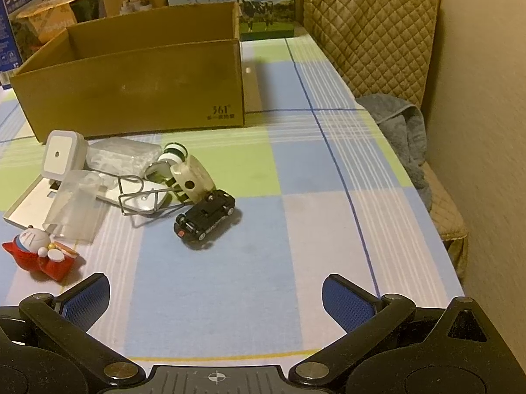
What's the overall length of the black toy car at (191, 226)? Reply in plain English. The object referred to as the black toy car at (191, 226) is roughly 6.5 centimeters long.
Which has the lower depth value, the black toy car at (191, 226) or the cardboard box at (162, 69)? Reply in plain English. Of the black toy car at (191, 226) and the cardboard box at (162, 69), the shallower in depth is the black toy car.
